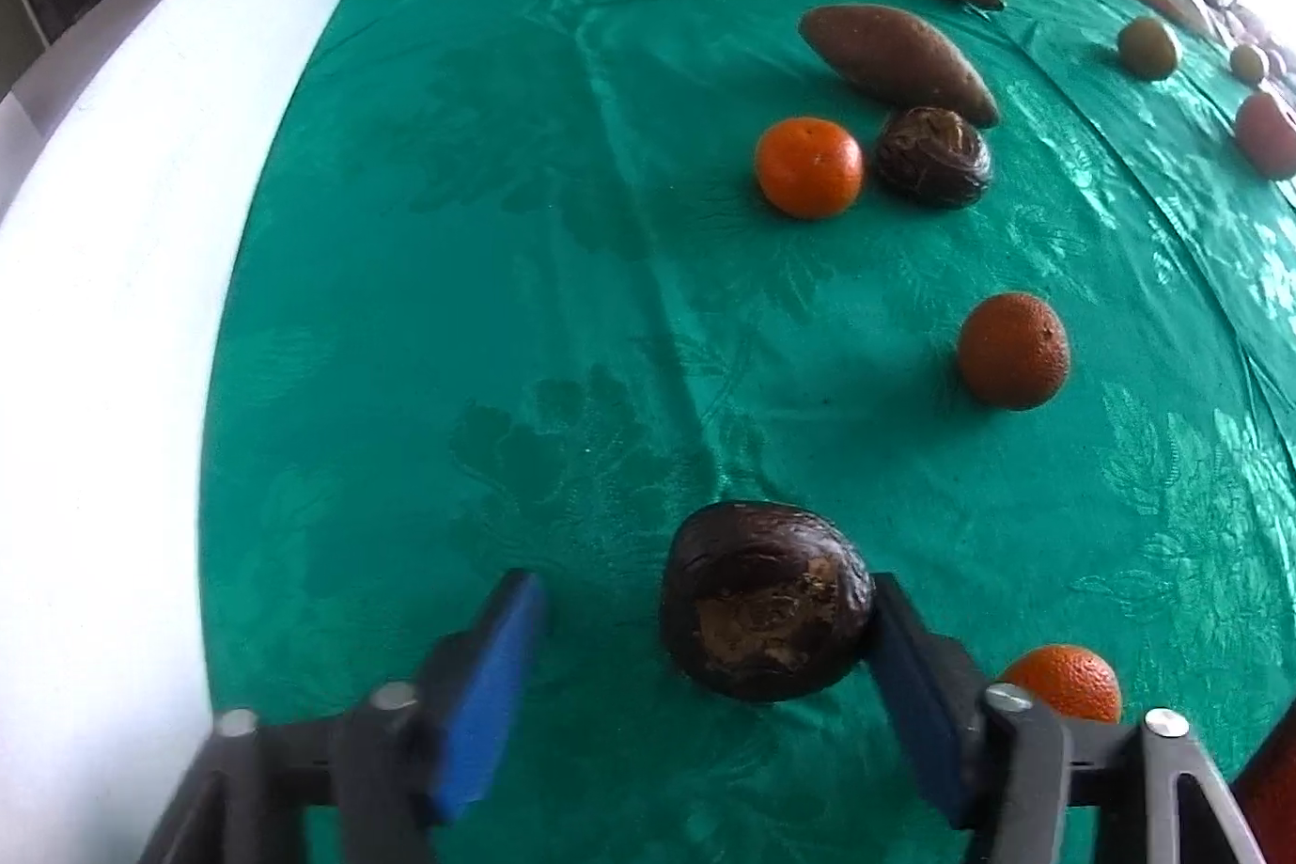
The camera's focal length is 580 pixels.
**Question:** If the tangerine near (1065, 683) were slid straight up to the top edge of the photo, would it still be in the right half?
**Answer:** yes

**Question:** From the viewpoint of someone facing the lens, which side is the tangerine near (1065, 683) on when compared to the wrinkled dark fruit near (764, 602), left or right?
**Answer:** left

